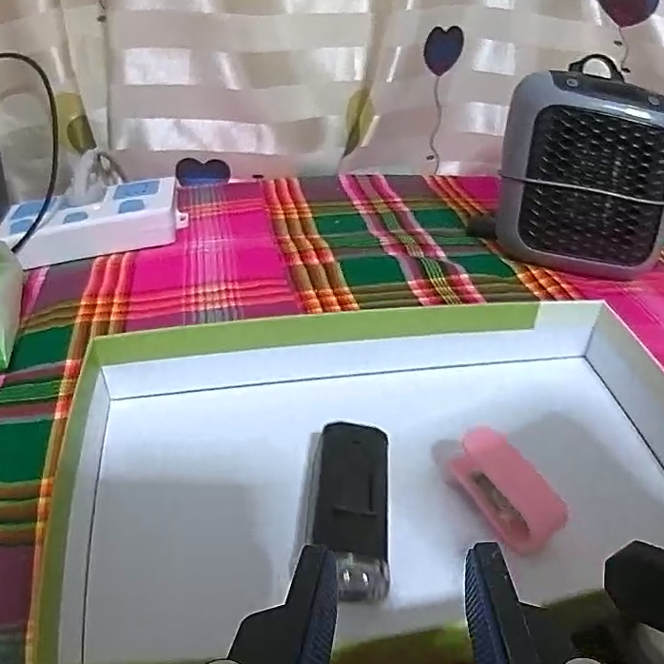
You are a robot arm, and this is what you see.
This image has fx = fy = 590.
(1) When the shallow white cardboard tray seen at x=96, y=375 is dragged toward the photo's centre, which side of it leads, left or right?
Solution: right
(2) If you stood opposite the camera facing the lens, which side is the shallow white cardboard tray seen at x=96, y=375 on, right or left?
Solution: right
